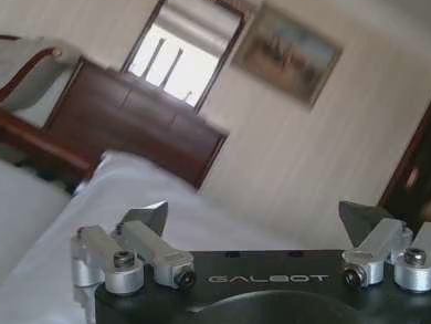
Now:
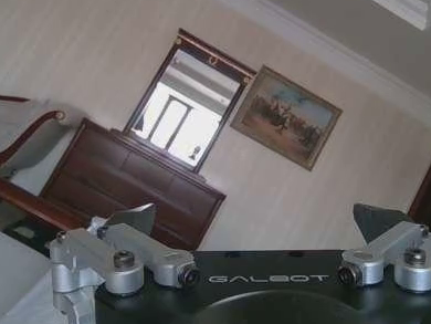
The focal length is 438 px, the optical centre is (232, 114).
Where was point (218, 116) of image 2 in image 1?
[215, 54]
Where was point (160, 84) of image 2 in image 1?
[156, 21]
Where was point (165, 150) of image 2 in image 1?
[161, 89]
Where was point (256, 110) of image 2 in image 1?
[257, 48]
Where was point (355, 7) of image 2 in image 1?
out of view
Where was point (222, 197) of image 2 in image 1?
[224, 136]
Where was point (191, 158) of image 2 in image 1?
[189, 97]
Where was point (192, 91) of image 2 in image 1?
[191, 28]
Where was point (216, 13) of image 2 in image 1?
out of view
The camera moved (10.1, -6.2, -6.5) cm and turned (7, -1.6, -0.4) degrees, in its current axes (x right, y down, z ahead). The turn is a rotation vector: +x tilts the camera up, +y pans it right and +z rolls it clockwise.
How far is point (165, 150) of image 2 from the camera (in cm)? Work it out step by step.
Same point in image 1: (161, 89)
Lens distortion: small
Corrected for the turn = (161, 89) rotated by (-7, 1.6, 0.4) degrees = (173, 142)
Parallax in x = 173 − 165 = 8 px, too small to triangulate
Depth ≈ 355.6 cm
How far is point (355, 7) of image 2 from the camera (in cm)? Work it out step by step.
Same point in image 1: out of view, so can't triangulate
Depth ≈ 312.5 cm
